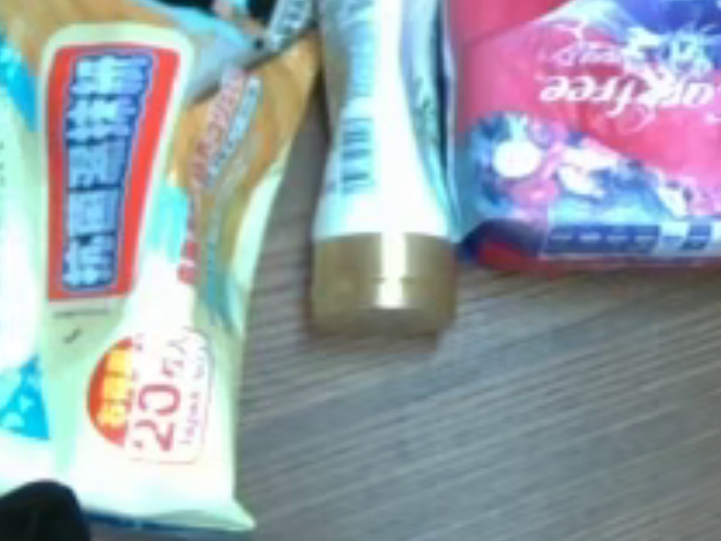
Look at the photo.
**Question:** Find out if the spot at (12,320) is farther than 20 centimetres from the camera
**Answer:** Yes

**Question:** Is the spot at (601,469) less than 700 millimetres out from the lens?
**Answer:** Yes

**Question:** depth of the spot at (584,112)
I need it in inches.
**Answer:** 14.7

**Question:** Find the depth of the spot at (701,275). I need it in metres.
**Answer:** 0.420

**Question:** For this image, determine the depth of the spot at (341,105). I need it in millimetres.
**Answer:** 383

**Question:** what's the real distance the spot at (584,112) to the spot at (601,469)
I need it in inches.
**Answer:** 5.0

